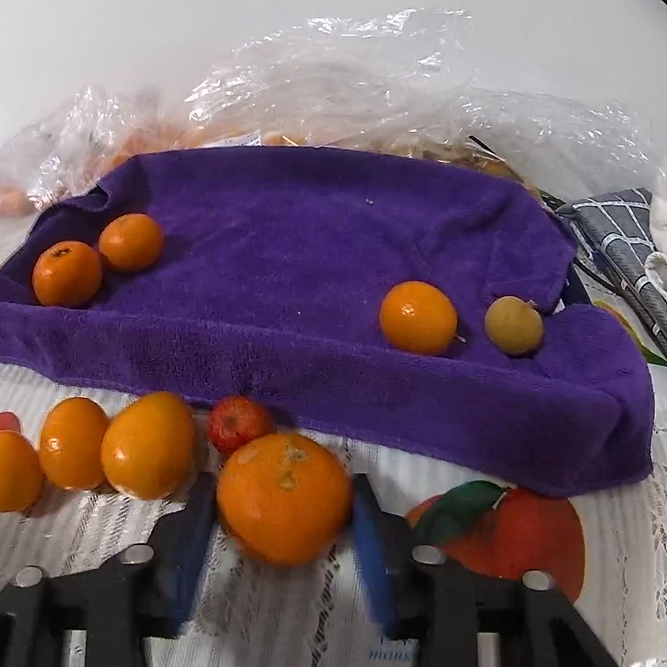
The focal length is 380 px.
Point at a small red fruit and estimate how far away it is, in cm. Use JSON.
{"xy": [239, 423], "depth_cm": 12.5}
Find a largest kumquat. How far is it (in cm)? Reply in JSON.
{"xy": [148, 446], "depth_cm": 11.4}
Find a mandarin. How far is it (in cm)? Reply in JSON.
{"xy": [284, 498], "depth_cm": 9.8}
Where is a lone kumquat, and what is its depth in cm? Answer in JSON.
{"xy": [419, 318], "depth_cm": 14.0}
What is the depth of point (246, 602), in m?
0.11
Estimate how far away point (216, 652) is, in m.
0.10
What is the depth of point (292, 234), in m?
0.22
